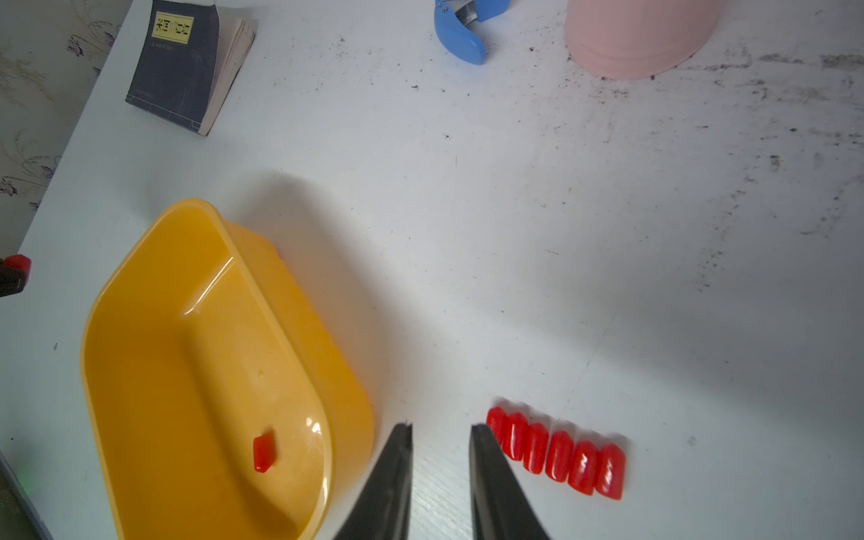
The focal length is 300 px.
**In this image, is the yellow tray @ x=211, y=358 less than 35 centimetres from the tips of the fingers? (yes/no)**
Yes.

